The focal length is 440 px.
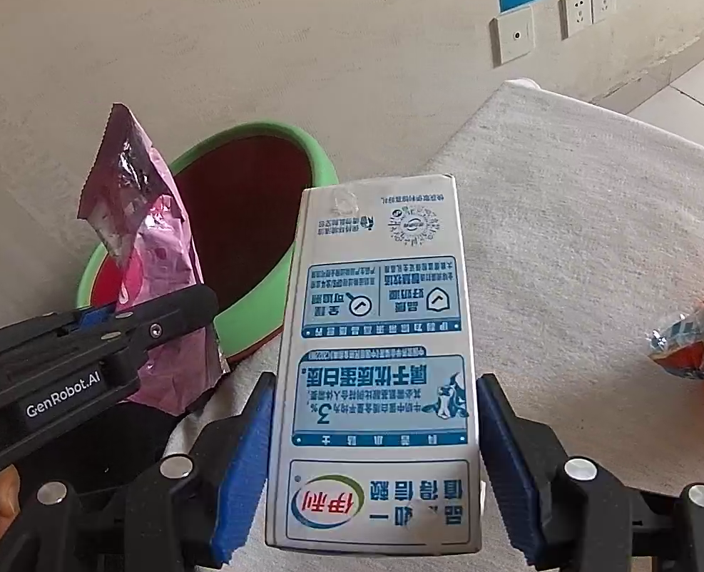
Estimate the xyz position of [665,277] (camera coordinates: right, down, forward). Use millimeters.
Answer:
(187, -4, 213)

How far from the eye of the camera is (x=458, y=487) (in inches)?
3.43

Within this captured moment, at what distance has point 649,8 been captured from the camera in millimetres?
674

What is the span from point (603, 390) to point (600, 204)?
0.425 feet

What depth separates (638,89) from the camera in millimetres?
834

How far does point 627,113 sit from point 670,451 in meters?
1.01

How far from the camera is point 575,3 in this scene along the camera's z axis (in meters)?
0.59

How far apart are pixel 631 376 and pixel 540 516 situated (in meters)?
0.17

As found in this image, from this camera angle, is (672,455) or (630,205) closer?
(672,455)

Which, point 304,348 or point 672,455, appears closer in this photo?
point 304,348

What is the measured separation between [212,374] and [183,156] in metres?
0.28

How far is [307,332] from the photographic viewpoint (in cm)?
11.3

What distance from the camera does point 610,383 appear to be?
19.6cm

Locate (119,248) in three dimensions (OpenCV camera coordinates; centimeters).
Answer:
(-11.6, -1.8, 19.5)

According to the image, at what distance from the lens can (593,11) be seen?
0.62 metres

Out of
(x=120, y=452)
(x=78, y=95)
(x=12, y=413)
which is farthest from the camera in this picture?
(x=78, y=95)

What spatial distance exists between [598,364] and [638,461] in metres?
0.06

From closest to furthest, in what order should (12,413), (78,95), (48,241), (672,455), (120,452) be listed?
(12,413), (672,455), (120,452), (78,95), (48,241)

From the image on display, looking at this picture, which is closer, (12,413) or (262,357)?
(12,413)

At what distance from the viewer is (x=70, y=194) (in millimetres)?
439

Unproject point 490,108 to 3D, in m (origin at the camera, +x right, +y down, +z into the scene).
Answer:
(0.116, -0.150, 0.337)

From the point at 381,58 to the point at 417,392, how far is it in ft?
1.76

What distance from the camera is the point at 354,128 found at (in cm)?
58.5
